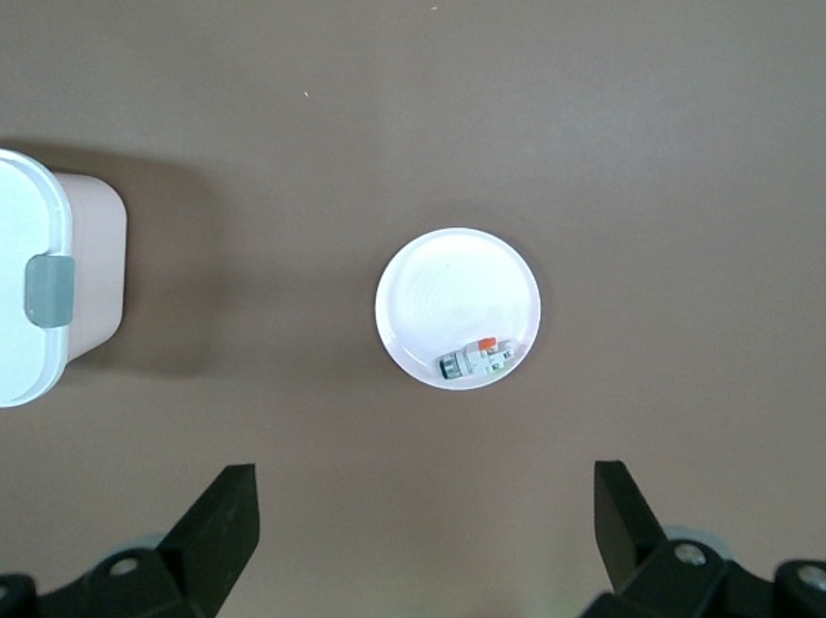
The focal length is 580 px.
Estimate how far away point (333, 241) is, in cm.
65.3
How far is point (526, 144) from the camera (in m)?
0.63
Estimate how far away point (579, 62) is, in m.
0.62
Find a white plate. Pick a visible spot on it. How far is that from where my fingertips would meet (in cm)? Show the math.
Where the fingertips would meet: at (425, 473), depth ≈ 16.4 cm
White plate: at (455, 289), depth ≈ 65.2 cm
Ahead = object depth - fingertip depth = 65.2 - 16.4 = 48.8 cm
Right of the fingertips ≈ 0.1 cm
Down from the fingertips ≈ -3.3 cm
Total distance = √(ahead² + right² + down²) = √(48.8² + 0.1² + (-3.3)²) = 48.9 cm
